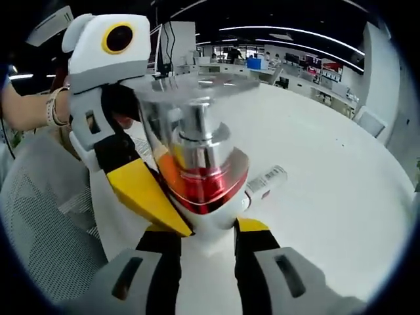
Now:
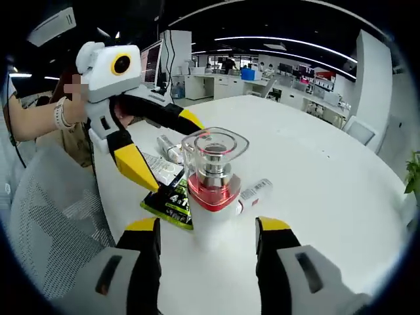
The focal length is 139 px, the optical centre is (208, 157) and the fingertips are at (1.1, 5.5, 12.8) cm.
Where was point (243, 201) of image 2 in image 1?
[251, 193]
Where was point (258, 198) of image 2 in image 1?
[270, 189]
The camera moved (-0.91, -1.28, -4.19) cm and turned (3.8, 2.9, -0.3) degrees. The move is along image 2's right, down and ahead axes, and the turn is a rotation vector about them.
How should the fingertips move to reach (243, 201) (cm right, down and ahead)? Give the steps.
Same point in image 1: (251, 193)
Lens distortion: small
Without the rotation = (251, 193) rotated by (-3.8, -2.9, 0.3) degrees = (244, 203)
Parallax in y = 203 - 201 = 2 px, too small to triangulate
Depth ≈ 20.9 cm
Right of the camera ≈ 5.6 cm
Down from the camera ≈ 7.0 cm
Offset = (right, down, depth) - fingertips = (5.6, 7.0, 20.9) - (1.1, 5.5, 12.8) = (4.5, 1.5, 8.1) cm
Is that point where the fingertips would close? no
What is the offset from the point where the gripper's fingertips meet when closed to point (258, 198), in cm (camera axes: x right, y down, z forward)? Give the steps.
Same point in image 1: (270, 189)
Lens distortion: small
Without the rotation = (270, 189) rotated by (-3.8, -2.9, 0.3) degrees = (263, 198)
Parallax in x = 263 - 258 = 5 px, too small to triangulate
Depth ≈ 22.2 cm
Right of the camera ≈ 8.7 cm
Down from the camera ≈ 7.2 cm
Offset = (right, down, depth) - fingertips = (8.7, 7.2, 22.2) - (1.1, 5.5, 12.8) = (7.6, 1.7, 9.4) cm
Is that point where the fingertips would close? no
